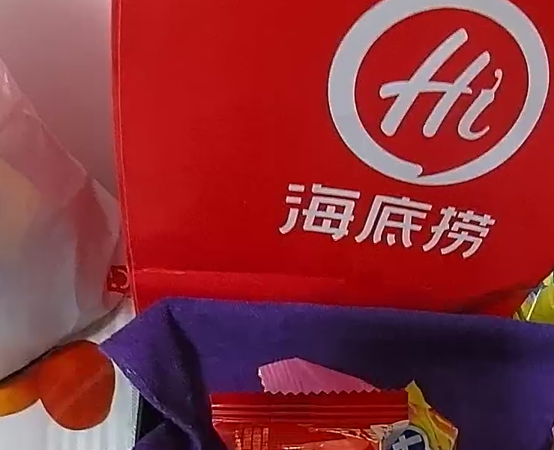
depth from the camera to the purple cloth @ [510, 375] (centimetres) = 24.1
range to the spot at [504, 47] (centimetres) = 14.1
